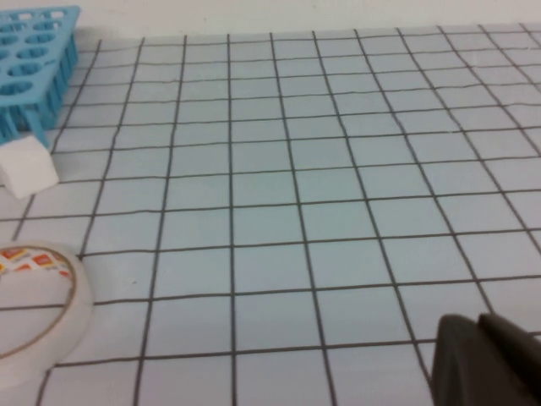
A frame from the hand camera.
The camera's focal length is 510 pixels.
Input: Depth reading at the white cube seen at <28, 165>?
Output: 33.9 centimeters
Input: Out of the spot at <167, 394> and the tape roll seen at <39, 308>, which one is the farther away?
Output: the tape roll seen at <39, 308>
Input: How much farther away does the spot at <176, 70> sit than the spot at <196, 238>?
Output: 15.9 centimeters
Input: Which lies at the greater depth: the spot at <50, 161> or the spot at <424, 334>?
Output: the spot at <50, 161>
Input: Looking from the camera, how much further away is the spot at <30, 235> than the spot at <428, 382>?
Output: 7.4 centimeters
